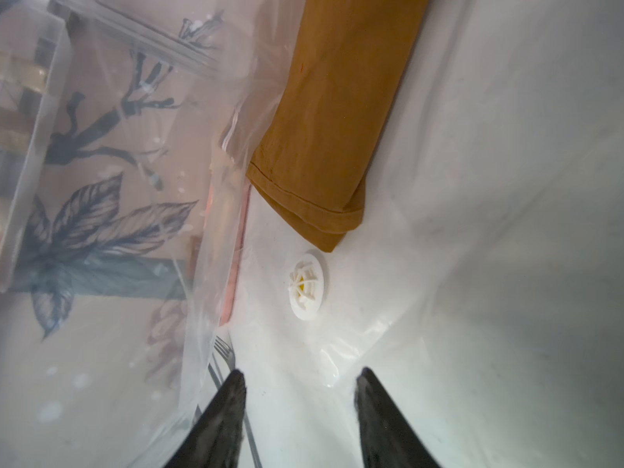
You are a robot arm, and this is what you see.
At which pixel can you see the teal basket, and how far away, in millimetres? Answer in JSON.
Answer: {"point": null, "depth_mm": null}
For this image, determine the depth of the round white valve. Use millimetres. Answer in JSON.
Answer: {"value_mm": 246}
